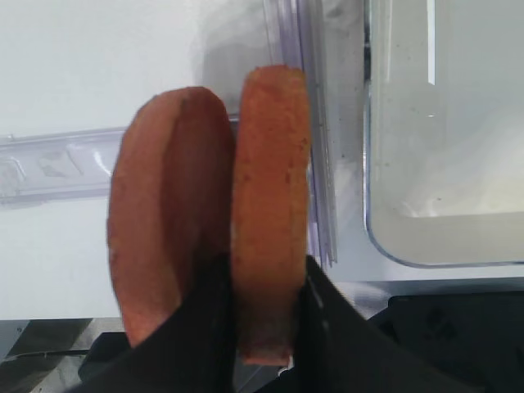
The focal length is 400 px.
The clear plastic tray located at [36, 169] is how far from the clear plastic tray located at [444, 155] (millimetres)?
194 millimetres.
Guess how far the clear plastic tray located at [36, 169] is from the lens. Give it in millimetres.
201 millimetres.
